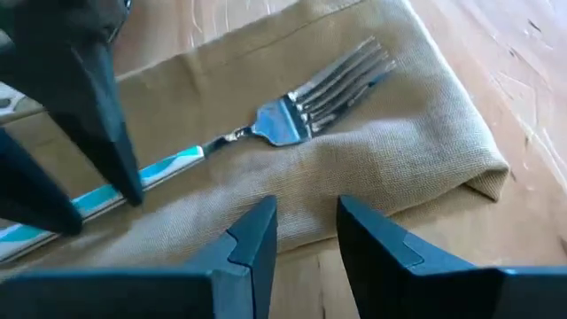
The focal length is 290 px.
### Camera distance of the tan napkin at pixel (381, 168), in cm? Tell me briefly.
From the lens, the tan napkin at pixel (381, 168) is about 11.2 cm away.

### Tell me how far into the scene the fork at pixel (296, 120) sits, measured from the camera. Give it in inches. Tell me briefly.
In this image, the depth of the fork at pixel (296, 120) is roughly 5.4 in.

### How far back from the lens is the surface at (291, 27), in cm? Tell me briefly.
The surface at (291, 27) has a depth from the camera of 16.2 cm.

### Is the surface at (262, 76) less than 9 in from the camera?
Yes.

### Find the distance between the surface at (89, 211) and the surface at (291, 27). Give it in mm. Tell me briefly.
The distance separating the surface at (89, 211) and the surface at (291, 27) is roughly 142 mm.

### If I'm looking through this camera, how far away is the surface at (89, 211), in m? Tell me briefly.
From the lens, the surface at (89, 211) is about 0.137 m away.

